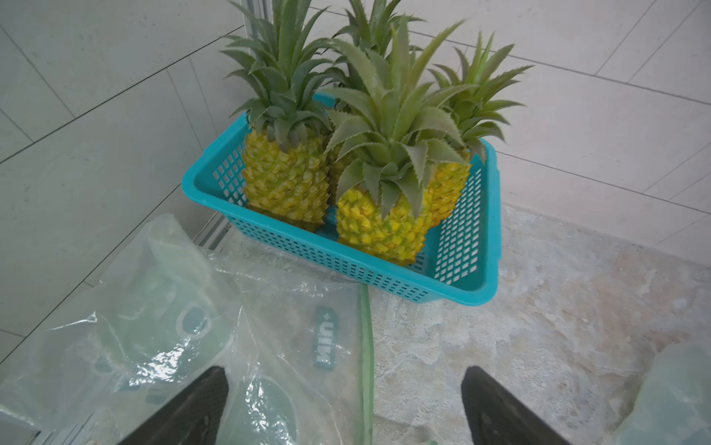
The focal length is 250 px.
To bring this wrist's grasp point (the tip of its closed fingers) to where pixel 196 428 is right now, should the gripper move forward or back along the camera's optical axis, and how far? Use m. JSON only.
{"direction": "back", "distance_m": 0.019}

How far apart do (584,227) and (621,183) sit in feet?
0.275

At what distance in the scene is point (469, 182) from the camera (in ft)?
1.198

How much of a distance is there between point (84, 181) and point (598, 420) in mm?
583

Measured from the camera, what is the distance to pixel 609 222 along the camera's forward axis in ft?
1.434

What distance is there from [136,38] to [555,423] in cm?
57.8

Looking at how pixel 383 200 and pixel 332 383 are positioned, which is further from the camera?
pixel 332 383

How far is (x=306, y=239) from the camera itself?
0.801ft

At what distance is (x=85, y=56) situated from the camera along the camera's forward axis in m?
0.216

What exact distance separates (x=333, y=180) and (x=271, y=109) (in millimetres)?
131

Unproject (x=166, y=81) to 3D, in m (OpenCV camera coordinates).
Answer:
(-0.210, -0.167, 0.291)

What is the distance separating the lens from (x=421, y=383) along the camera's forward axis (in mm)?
276

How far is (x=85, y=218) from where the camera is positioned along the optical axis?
24.9cm

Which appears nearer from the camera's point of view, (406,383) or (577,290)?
(406,383)

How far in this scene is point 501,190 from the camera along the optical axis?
46.8cm

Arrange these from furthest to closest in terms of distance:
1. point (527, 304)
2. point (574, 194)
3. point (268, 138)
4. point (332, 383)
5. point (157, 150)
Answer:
point (574, 194)
point (527, 304)
point (157, 150)
point (332, 383)
point (268, 138)

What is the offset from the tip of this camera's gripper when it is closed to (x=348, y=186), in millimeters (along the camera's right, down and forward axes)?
(2, -85, 100)

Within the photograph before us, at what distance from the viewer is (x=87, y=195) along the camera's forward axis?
24.4cm

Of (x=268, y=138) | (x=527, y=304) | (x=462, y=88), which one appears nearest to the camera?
(x=462, y=88)

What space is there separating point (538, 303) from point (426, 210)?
0.791 ft

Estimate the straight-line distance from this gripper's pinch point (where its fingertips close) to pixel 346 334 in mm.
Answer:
207

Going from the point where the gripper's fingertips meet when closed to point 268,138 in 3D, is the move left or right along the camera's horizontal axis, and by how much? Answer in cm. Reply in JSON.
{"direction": "left", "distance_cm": 7.6}

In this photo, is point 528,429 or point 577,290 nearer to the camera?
point 528,429

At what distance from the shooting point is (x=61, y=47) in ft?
0.650

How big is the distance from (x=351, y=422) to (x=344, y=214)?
0.648 ft

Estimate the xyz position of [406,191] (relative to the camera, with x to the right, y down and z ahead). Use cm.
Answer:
(4.5, -2.8, 18.3)

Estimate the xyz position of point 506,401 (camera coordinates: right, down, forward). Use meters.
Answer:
(0.046, 0.045, 0.071)
